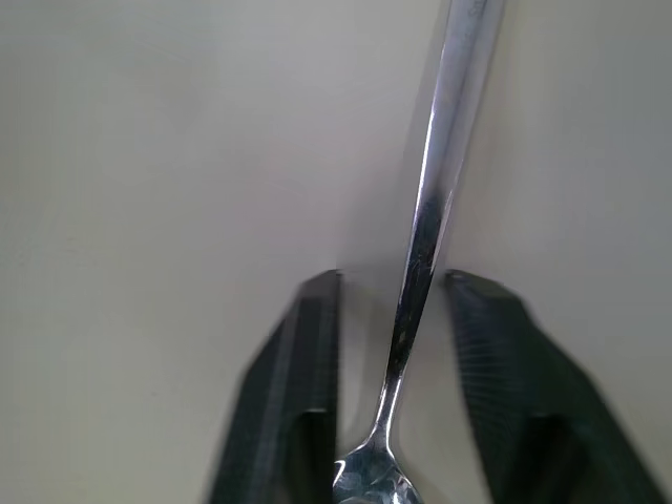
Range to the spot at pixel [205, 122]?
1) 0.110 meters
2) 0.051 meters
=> 1)
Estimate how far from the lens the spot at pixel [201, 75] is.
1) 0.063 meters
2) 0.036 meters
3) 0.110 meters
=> 3)
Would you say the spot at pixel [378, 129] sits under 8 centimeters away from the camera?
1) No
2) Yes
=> 1)
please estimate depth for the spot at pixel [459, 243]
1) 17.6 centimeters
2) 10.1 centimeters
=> 2)
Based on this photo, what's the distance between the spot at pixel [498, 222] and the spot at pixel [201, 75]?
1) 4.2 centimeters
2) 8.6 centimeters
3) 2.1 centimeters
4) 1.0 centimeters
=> 2)
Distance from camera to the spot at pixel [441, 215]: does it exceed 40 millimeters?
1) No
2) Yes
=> 2)
